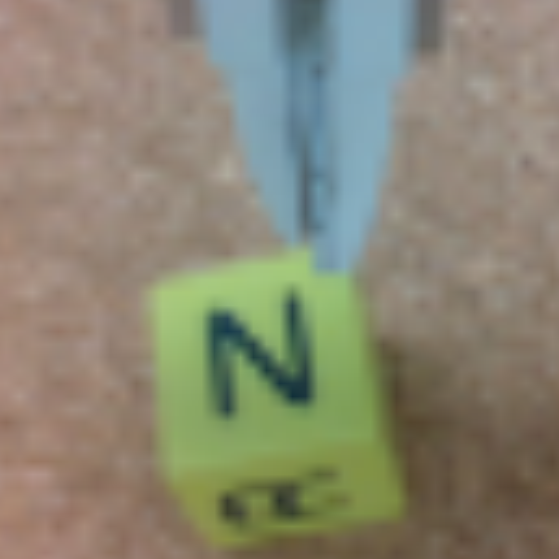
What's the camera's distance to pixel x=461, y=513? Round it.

about 23 cm

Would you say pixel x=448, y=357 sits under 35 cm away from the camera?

yes

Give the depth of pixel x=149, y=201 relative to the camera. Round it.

about 27 cm

